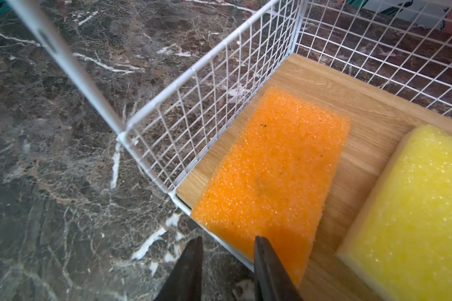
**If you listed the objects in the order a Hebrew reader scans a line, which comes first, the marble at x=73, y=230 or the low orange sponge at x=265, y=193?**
the low orange sponge

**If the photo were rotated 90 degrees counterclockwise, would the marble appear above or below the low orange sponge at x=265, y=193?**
below

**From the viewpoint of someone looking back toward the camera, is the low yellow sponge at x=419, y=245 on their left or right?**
left

